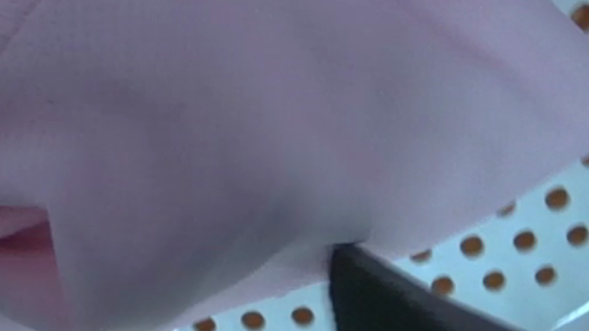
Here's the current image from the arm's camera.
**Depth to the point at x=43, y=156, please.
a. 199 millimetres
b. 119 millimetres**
b.

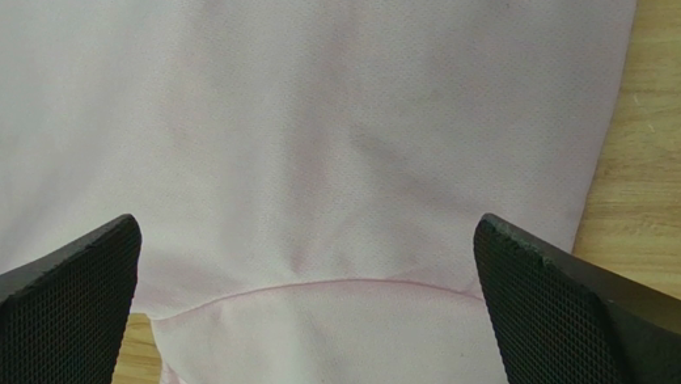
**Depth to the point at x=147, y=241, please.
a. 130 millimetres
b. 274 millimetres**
b.

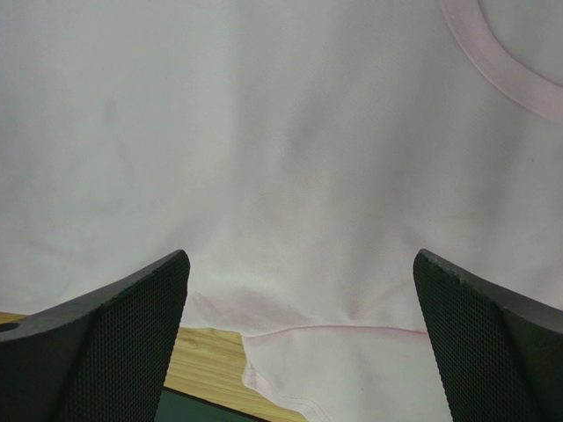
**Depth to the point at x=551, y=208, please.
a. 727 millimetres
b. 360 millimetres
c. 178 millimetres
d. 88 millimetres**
c.

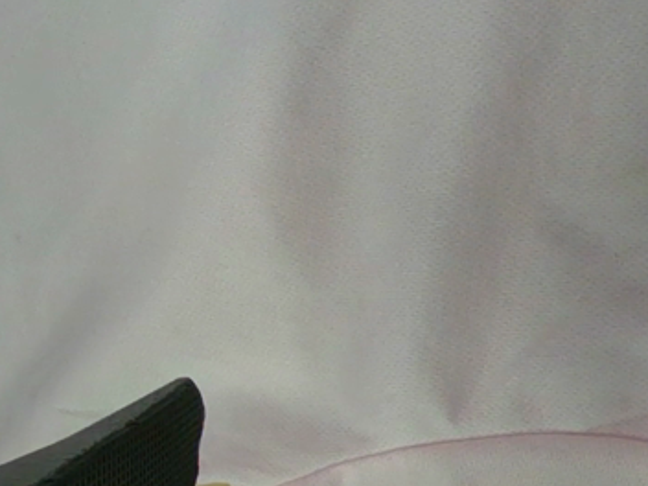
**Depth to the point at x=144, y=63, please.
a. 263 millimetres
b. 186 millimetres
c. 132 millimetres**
a.

